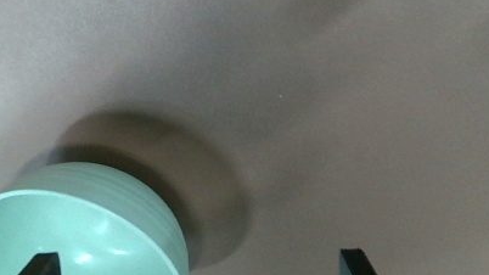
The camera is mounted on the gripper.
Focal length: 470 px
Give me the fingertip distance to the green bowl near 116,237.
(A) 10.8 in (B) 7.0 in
B

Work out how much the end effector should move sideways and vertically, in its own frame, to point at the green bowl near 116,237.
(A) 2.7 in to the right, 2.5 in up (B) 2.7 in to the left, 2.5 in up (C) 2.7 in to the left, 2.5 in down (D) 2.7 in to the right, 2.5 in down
C

